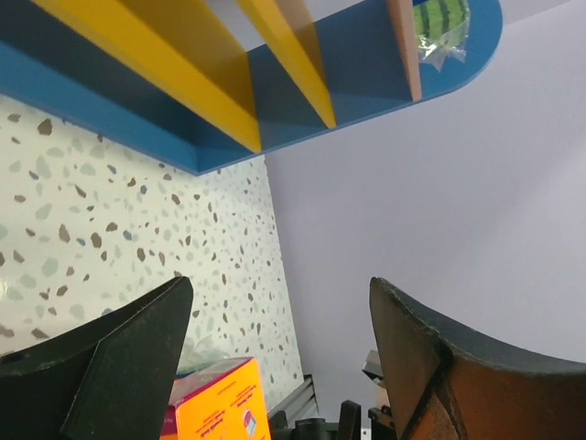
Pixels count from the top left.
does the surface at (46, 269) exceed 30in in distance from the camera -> No
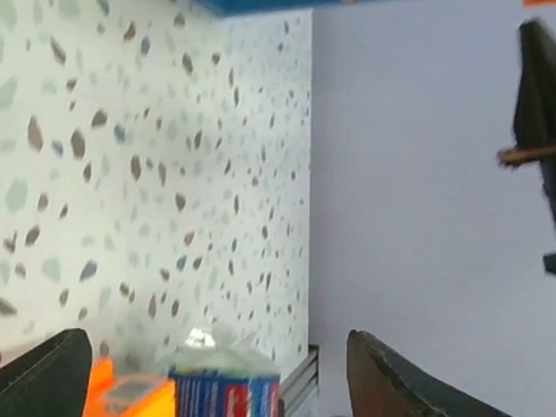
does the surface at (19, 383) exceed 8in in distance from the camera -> No
